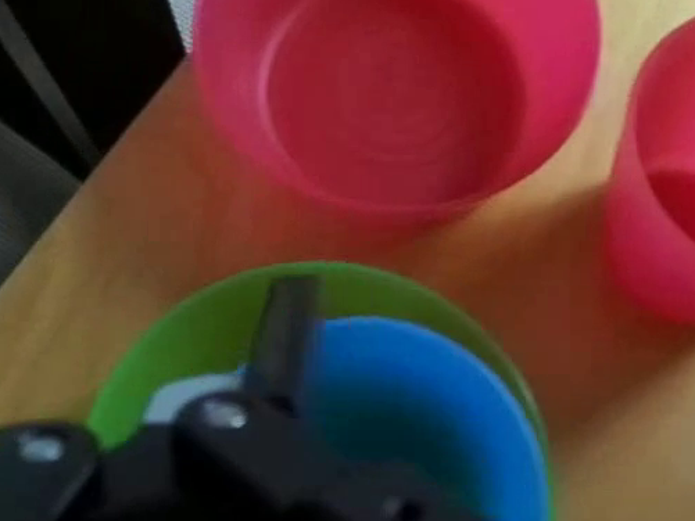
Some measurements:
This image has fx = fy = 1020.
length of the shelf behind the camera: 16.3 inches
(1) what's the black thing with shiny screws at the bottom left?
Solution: part of the robot's gripper
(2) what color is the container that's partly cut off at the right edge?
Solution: it's a bright pink.
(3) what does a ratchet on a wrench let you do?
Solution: it lets you keep turning a bolt one way by swinging the handle back and forth without taking the wrench off.
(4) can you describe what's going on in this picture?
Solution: a dark gripper is reaching over some colorful round containers on a wood-look surface. two are pink, and near the bottom a blue one sits inside a green one. the view is a bit blurry, with some dark and grey stuff off the edge at the upper left.
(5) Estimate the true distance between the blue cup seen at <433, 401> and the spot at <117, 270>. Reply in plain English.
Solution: I get 131 millimetres.
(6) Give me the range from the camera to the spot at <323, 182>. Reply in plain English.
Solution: 323 millimetres or so.
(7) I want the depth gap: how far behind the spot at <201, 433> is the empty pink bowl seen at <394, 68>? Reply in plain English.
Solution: The empty pink bowl seen at <394, 68> is 222 millimetres farther back.
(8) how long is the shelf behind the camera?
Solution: it's 16.3 inches long.
